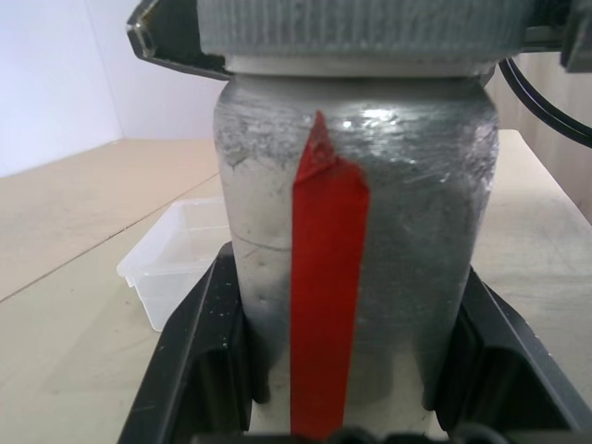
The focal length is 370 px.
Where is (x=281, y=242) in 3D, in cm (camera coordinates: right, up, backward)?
(-0.2, -0.3, -5.9)

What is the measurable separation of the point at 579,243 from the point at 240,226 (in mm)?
288

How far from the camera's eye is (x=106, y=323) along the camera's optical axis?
0.724ft

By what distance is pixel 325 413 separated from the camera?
66 millimetres

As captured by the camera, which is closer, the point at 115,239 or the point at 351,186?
the point at 351,186

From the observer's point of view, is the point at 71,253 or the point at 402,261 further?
the point at 71,253

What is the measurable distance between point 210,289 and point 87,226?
0.362m

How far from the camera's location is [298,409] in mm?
66

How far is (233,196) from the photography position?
0.061 m

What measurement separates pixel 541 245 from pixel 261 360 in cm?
26.9

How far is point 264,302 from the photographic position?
0.060 metres

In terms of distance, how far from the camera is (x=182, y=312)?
0.211 feet

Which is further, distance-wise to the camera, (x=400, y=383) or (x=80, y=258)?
(x=80, y=258)

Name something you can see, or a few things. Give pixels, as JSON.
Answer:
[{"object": "box", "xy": [184, 255]}, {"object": "jar", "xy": [356, 240]}]

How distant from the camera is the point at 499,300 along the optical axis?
0.067 metres

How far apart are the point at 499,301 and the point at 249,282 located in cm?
4.6

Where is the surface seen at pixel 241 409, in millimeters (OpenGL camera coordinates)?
(-10, -33, -65)

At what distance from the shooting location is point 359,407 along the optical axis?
0.066 metres
